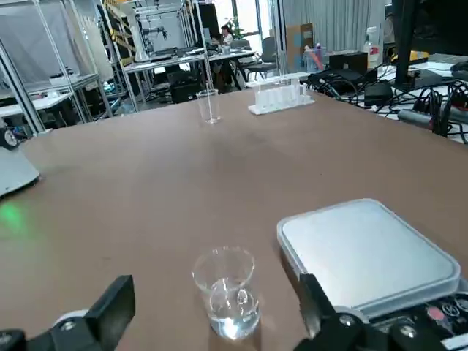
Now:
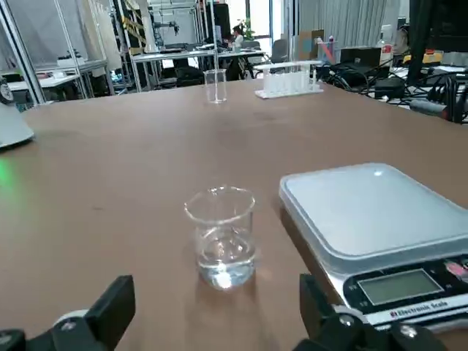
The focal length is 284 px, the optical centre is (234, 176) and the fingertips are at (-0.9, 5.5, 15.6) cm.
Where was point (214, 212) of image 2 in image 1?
[219, 272]
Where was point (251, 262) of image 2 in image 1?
[255, 312]
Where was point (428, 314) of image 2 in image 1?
out of view
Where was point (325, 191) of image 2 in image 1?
[318, 235]
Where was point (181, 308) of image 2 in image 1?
out of view
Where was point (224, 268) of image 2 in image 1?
[232, 321]
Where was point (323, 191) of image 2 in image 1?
[316, 235]
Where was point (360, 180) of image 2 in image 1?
[350, 220]
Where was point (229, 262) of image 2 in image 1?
[236, 315]
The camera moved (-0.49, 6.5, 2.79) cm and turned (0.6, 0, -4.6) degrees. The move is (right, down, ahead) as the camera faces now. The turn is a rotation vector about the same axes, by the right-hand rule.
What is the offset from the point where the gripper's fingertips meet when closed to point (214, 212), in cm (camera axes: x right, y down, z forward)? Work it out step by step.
Match in image 1: (219, 272)
Lens distortion: small
Corrected for the turn = (219, 272) rotated by (-0.6, 0, 4.6) degrees = (211, 274)
Disparity in y = 274 - 212 = 62 px
Pixels from centre = 274 - 176 = 98 px
Depth = (focal length * move down - pixels from centre * move ahead) / disparity = (284 * 6.5 - 98 * 2.79) / 62 = (1846 - 273.42) / 62 = 1572.58 / 62 = 25.4 cm
Right of the camera = (x - centre x) * depth / focal length = (214 - 234) * 25.4 / 284 = -1.8 cm
Down from the camera = (y - centre y) * depth / focal length = (212 - 176) * 25.4 / 284 = 3.2 cm
Offset = (right, down, depth) - fingertips = (-1.8, 3.2, 25.4) - (-0.9, 5.5, 15.6) = (-0.9, -2.3, 9.8) cm
Between the fingers? no
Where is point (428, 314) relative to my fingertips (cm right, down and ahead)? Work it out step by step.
Match in image 1: out of view, so can't triangulate
Estimated depth ≈ 18.4 cm
Right of the camera = (x - centre x) * depth / focal length = (428 - 234) * 18.4 / 284 = 12.6 cm
Down from the camera = (y - centre y) * depth / focal length = (314 - 176) * 18.4 / 284 = 8.9 cm
Offset = (right, down, depth) - fingertips = (12.6, 8.9, 18.4) - (-0.9, 5.5, 15.6) = (13.5, 3.4, 2.8) cm
Between the fingers? no
